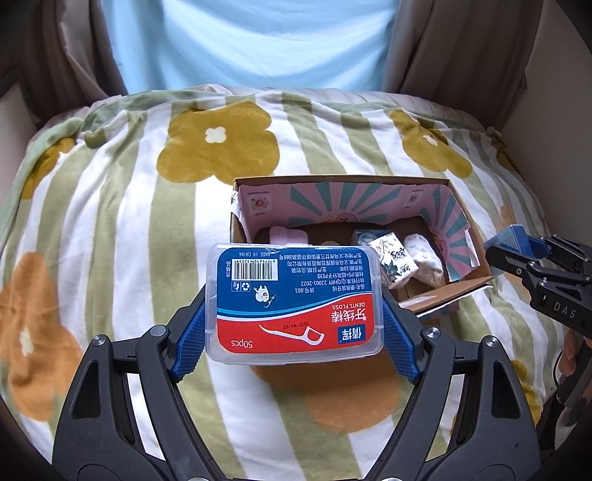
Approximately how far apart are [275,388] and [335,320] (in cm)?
20.8

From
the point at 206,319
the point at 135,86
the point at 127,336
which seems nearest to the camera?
the point at 206,319

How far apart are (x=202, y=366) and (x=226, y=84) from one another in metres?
0.912

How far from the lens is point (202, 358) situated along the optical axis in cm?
23.2

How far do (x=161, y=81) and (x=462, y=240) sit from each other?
1030 millimetres

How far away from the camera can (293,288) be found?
0.297 ft

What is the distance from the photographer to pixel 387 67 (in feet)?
2.293

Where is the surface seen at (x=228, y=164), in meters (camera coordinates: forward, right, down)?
(0.395, -0.125, -0.114)

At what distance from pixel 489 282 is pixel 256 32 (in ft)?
3.089

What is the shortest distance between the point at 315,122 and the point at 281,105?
0.098 m

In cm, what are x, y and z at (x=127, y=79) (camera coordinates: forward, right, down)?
(55.7, -65.3, -56.8)

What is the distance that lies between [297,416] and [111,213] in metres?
0.396

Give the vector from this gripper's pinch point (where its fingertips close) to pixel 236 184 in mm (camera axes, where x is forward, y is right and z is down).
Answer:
(120, -67, -83)

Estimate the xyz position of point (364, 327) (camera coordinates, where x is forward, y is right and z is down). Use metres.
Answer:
(0.089, 0.029, 0.043)

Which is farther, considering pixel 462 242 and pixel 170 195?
pixel 170 195

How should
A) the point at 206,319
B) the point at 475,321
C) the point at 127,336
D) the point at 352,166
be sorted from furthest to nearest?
1. the point at 352,166
2. the point at 475,321
3. the point at 127,336
4. the point at 206,319

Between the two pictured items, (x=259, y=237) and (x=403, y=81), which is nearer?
(x=259, y=237)

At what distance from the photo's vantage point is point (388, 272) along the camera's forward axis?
0.833 feet

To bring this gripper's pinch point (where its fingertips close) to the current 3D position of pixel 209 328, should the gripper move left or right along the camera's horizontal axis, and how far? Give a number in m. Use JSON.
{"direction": "left", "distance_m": 0.035}

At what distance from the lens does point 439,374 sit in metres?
0.050

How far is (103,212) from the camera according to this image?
272 mm

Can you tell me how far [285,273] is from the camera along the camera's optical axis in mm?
92

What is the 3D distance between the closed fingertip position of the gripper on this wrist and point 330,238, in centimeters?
20.9

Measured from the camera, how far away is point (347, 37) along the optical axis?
64.5 centimetres

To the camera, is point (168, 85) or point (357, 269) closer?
point (357, 269)

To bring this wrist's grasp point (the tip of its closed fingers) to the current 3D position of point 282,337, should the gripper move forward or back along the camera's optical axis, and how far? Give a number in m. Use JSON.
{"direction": "back", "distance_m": 0.047}

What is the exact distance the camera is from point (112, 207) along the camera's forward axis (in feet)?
0.931
